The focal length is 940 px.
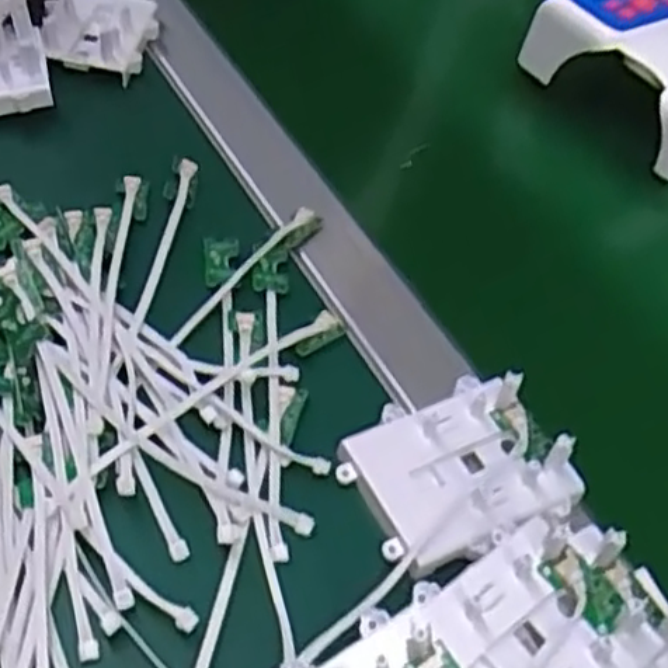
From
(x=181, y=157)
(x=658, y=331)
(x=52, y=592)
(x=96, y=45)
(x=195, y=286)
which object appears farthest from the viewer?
(x=658, y=331)

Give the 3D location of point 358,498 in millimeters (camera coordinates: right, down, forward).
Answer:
(9, 65, 382)

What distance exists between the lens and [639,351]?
629mm

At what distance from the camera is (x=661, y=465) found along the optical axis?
2.177ft

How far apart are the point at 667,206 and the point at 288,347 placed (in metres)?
0.282

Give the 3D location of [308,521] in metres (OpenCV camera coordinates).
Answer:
(-0.011, 0.072, 0.370)

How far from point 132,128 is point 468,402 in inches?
9.01

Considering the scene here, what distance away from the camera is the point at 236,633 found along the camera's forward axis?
0.340 metres

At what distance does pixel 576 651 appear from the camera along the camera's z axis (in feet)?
1.087

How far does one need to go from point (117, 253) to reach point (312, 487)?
146mm

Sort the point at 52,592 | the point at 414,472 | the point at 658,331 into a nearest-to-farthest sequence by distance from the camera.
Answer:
the point at 52,592, the point at 414,472, the point at 658,331

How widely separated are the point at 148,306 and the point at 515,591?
19.0 cm

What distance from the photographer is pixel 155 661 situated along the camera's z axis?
326 millimetres

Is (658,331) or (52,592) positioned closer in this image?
(52,592)

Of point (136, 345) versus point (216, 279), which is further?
point (216, 279)

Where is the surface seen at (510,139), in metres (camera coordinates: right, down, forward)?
(0.118, -0.133, 0.640)

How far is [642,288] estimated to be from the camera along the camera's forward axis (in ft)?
1.976

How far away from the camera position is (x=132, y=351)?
399mm

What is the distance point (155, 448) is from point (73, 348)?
0.198ft

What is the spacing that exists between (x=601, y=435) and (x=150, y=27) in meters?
0.400

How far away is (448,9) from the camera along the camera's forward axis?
1008 mm

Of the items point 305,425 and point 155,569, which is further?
point 305,425

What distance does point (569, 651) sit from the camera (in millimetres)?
332
